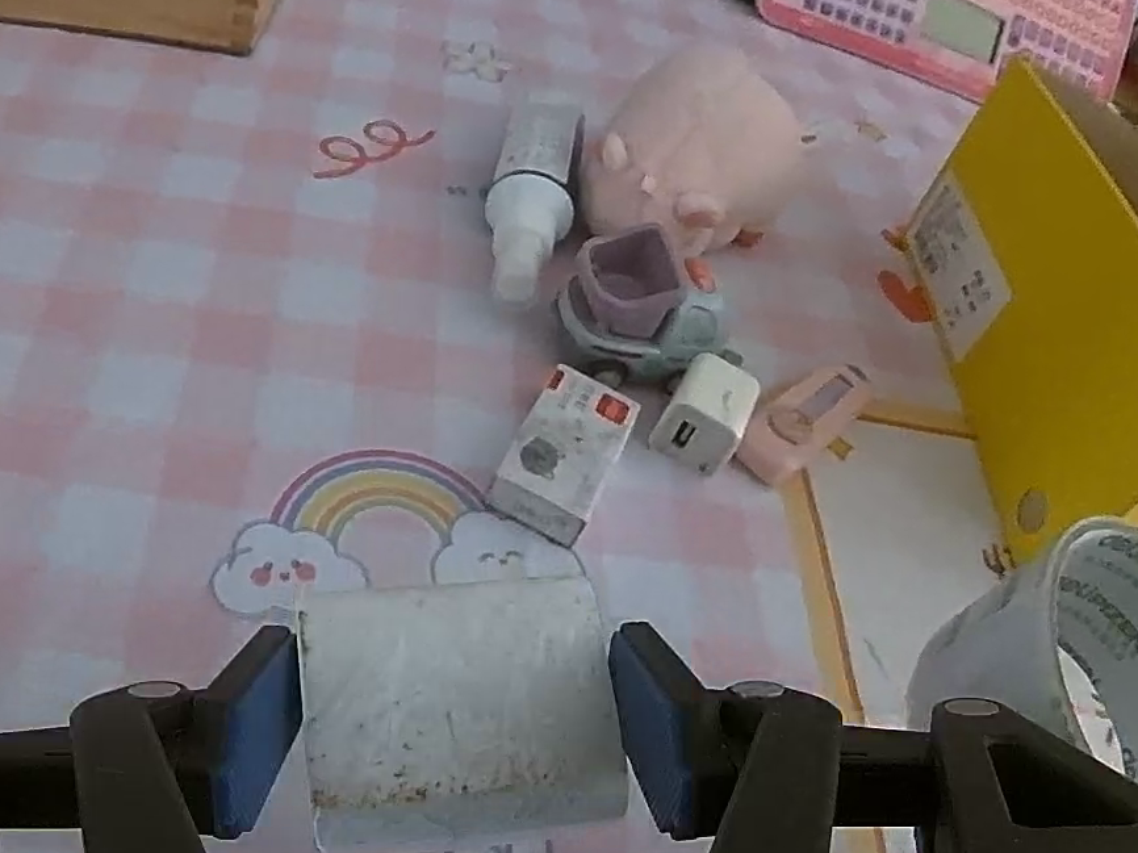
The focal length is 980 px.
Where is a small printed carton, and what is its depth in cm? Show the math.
Location: (567, 456)
Endpoints: (517, 432), (606, 477)
Span in the image = sqrt((606 - 517)^2 + (477 - 432)^2) = 100 px
Actual span ≈ 3.0 cm
Depth = focal length * actual span / span in the image = 980 * 3.0 / 100 = 29.4 cm
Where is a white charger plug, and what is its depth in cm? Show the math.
Location: (705, 410)
Endpoints: (681, 462), (736, 365)
Span in the image = sqrt((736 - 681)^2 + (462 - 365)^2) = 112 px
Actual span ≈ 3.8 cm
Depth = focal length * actual span / span in the image = 980 * 3.8 / 112 = 33.2 cm
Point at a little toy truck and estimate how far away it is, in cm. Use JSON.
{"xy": [639, 318], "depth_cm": 32.2}
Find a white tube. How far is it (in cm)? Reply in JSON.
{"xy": [534, 193], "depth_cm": 35.5}
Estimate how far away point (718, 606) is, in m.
0.293
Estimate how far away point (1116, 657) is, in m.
0.207
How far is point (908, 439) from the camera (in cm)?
36.6
